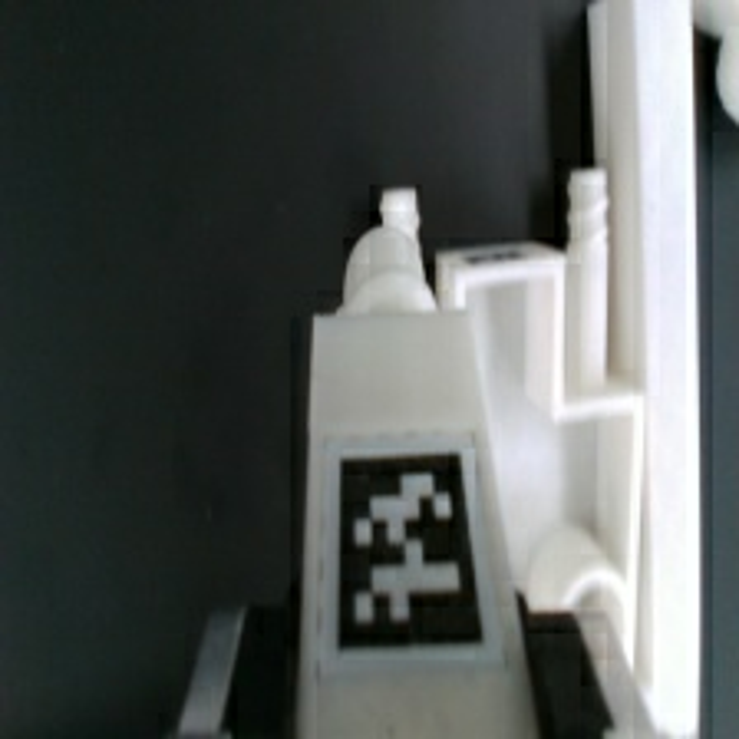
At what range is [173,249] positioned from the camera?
193 millimetres

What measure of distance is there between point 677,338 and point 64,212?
22.3cm

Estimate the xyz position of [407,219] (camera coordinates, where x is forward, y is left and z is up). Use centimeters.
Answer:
(19.1, -1.2, 3.0)

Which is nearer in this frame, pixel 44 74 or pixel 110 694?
pixel 44 74

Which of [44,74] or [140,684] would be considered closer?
[44,74]

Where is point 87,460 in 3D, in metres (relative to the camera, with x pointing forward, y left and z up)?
(0.199, 0.109, -0.021)

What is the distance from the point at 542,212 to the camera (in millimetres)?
208

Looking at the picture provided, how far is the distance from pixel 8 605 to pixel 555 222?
231 mm

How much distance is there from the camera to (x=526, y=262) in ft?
0.602

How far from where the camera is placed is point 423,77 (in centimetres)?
19.6

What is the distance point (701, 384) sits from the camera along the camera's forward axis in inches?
8.85

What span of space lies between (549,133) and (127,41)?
157mm

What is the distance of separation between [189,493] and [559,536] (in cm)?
15.2

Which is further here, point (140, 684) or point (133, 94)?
point (140, 684)

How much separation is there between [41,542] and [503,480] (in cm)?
18.3

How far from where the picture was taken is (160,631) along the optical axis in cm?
21.1

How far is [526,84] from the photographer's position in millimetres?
201

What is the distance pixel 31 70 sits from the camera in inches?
7.10

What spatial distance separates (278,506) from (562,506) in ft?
0.393

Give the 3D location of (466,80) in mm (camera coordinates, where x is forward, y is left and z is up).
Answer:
(198, -35, 60)

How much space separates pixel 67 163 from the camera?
0.185m
